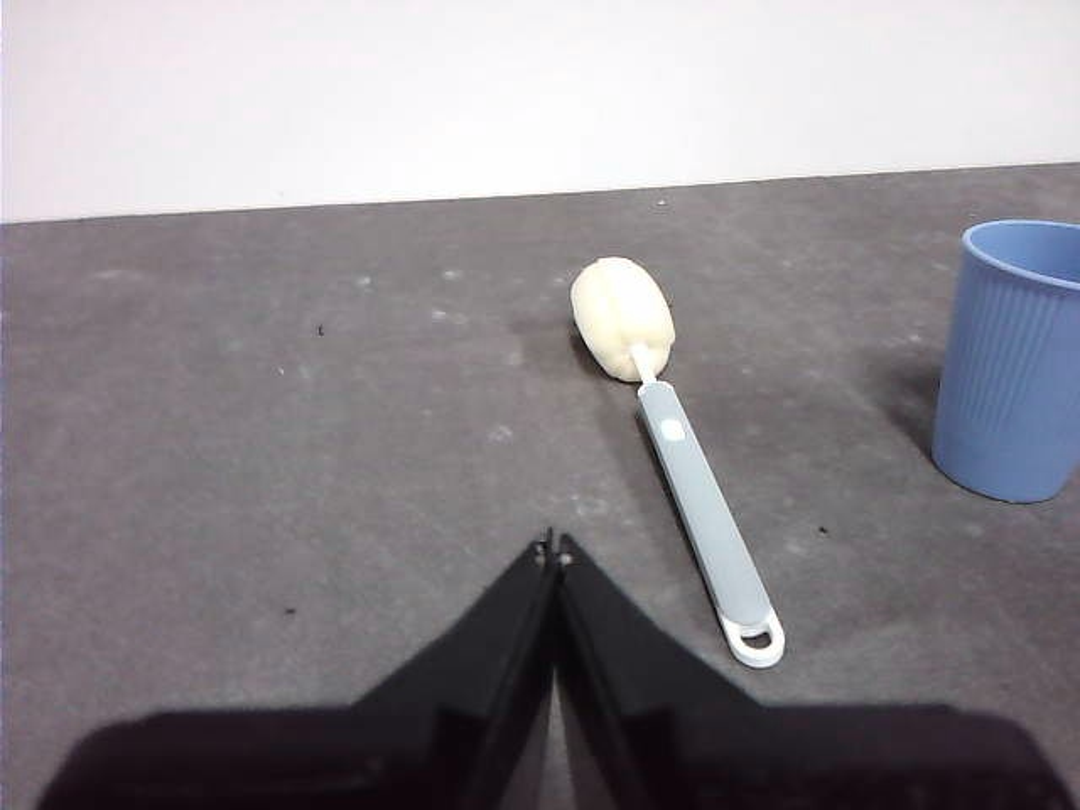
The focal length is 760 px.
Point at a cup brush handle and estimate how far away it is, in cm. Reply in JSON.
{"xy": [739, 599], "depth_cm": 27.5}
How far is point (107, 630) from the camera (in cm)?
27.8
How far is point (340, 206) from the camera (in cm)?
72.0
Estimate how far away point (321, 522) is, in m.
0.330
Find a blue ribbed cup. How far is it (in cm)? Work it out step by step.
Pixel: (1006, 422)
Endpoints: (1006, 221), (1006, 500)
Size in pixels = 500 - 221 = 279 px
Physical size ≈ 12.6 cm
Distance from the camera = focal length · physical size / size in pixels = 760 · 12.6 / 279 = 34.3 cm
